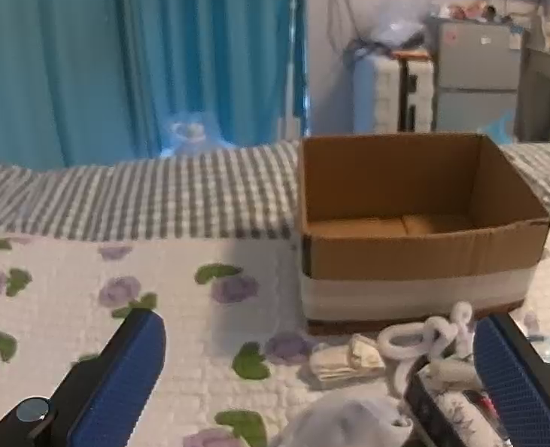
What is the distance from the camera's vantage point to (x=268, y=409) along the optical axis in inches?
13.58

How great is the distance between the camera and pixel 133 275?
48.3 centimetres

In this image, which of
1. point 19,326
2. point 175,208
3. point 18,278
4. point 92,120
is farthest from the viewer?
point 92,120

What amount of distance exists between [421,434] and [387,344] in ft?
0.281

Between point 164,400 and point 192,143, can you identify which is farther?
point 192,143

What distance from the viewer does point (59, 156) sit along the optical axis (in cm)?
152.7

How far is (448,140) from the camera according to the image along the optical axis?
1.612 ft

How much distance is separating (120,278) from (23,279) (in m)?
0.118

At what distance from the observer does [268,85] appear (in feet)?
7.235

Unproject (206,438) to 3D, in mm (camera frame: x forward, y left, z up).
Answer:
(324, 54, -163)

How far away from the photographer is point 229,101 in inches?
87.44

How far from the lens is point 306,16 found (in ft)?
6.626

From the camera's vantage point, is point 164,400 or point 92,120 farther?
point 92,120

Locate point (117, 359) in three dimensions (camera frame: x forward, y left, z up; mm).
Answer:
(94, 34, -30)

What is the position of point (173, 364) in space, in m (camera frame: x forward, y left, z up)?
(0.387, 0.090, -0.123)

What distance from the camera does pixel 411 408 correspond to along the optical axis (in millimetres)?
305

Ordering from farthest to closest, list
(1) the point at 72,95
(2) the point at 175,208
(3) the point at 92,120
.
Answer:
(3) the point at 92,120 > (1) the point at 72,95 > (2) the point at 175,208

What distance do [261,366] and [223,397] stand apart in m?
0.044

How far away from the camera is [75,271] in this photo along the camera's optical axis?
48.7 cm

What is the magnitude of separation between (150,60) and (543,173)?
194.3 cm

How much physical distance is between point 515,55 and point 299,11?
1.009 m

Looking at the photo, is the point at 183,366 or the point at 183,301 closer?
the point at 183,366

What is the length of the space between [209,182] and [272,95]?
1696mm
